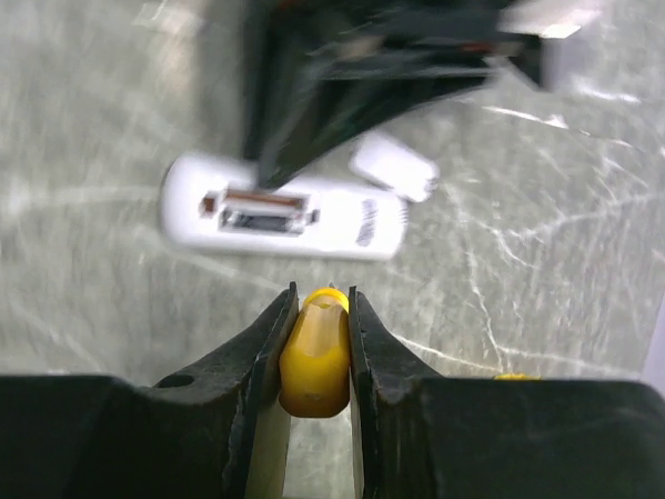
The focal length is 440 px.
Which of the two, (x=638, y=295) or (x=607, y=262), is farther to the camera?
(x=638, y=295)

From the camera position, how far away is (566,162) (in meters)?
0.374

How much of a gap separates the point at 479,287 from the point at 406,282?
7.8 centimetres

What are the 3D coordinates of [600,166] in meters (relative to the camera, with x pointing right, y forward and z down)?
(0.249, 0.400, -0.077)

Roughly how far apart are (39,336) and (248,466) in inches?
6.87

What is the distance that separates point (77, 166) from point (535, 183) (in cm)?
32.7

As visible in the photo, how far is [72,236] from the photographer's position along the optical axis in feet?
0.657

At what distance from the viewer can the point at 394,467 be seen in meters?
0.055

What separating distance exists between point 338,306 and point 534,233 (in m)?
0.293

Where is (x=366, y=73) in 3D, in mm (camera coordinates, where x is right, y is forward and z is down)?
(13, 167, -67)

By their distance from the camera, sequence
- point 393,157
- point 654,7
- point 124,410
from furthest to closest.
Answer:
point 654,7 → point 393,157 → point 124,410

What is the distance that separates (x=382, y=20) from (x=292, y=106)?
45mm

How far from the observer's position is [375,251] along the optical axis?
0.870 feet

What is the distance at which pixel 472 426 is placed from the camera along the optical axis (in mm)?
32

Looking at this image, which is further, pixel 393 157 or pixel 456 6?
pixel 393 157

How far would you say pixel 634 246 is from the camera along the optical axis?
1.537 ft

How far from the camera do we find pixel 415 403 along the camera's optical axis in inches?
1.58

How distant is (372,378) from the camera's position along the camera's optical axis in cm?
8.0

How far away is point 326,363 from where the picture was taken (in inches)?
3.98

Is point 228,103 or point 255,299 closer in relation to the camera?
point 228,103

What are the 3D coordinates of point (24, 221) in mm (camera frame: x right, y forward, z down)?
(-134, 190, -12)

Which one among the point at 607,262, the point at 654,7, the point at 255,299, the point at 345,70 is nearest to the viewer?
the point at 345,70

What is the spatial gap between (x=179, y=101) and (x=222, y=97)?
2.1 cm
